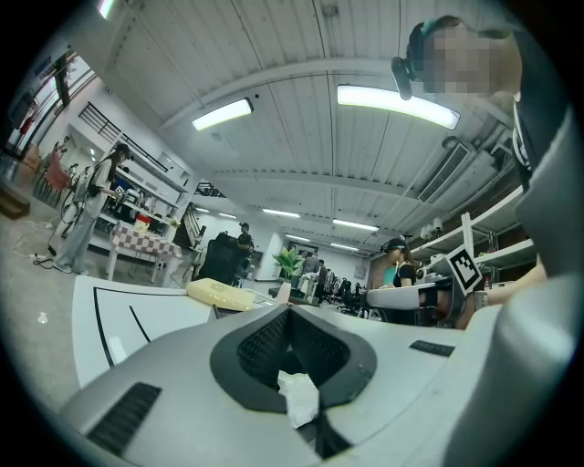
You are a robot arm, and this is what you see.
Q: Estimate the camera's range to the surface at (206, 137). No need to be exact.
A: Approx. 2.3 m
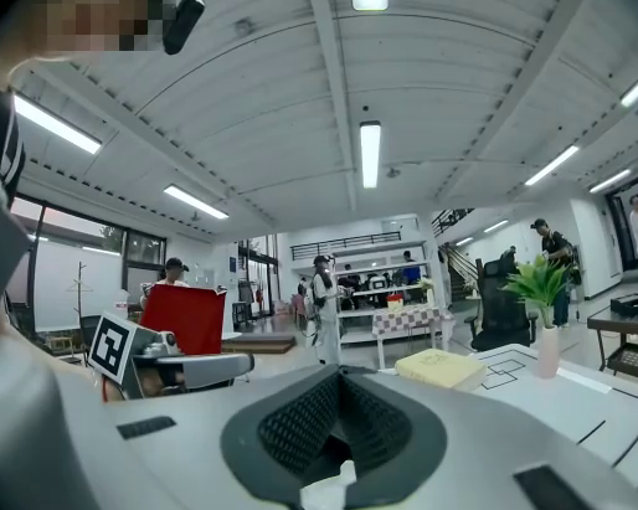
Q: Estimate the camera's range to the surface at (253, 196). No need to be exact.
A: Approx. 3.4 m
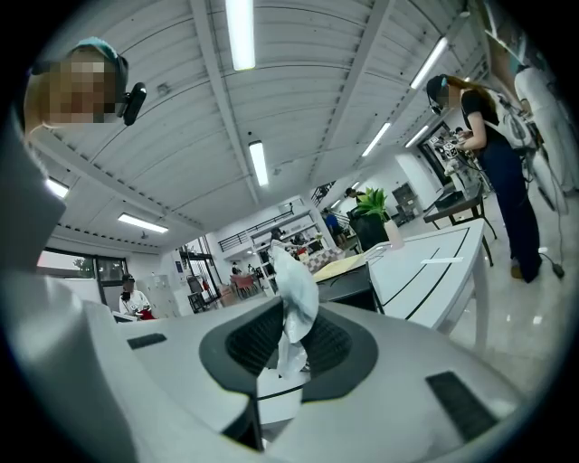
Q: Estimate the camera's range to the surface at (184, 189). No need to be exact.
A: Approx. 2.3 m
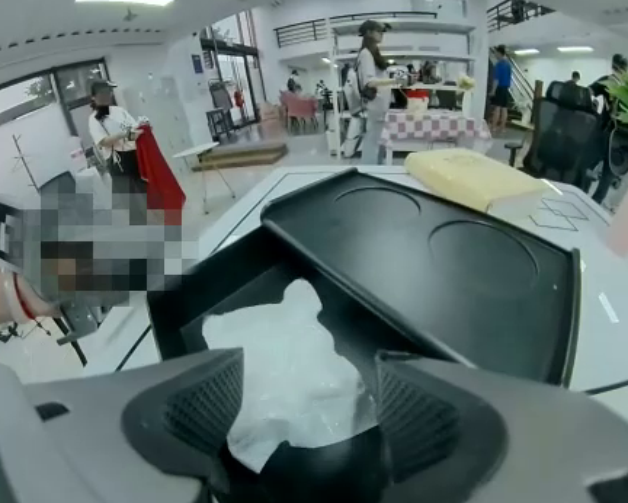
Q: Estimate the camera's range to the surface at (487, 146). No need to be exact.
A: Approx. 1.4 m
